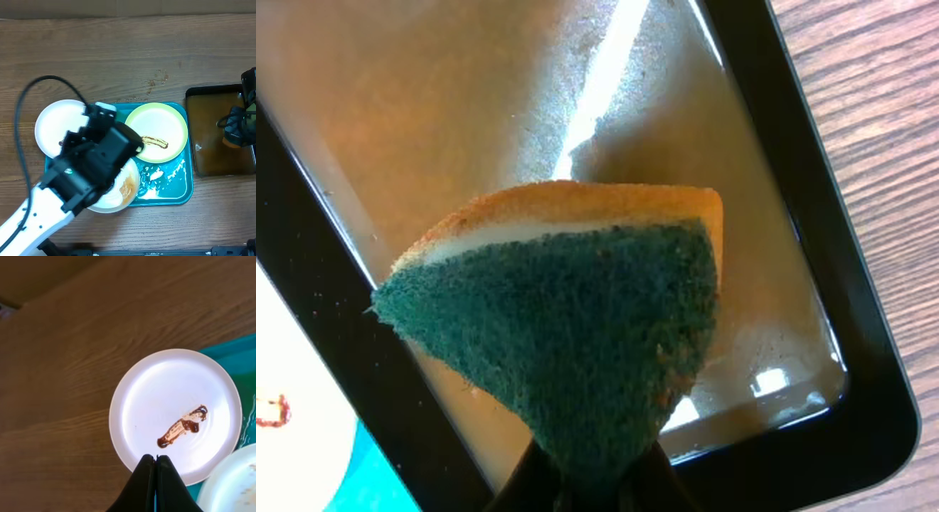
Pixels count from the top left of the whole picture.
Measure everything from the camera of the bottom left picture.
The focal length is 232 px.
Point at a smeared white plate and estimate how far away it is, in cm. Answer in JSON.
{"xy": [175, 416], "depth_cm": 32.5}
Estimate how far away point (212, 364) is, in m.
0.306
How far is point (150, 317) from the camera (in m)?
0.422
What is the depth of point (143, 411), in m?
0.345
